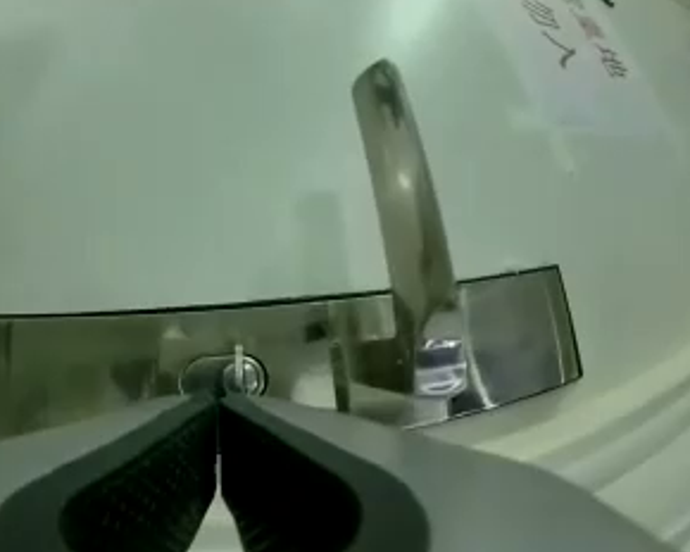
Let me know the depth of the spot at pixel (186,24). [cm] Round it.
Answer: ~20 centimeters
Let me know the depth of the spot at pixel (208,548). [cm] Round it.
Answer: ~13 centimeters
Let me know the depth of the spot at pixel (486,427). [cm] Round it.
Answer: ~20 centimeters
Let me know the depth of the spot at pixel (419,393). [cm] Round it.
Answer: ~14 centimeters
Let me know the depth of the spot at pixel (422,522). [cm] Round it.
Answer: ~6 centimeters
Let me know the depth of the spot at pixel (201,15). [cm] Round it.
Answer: ~21 centimeters
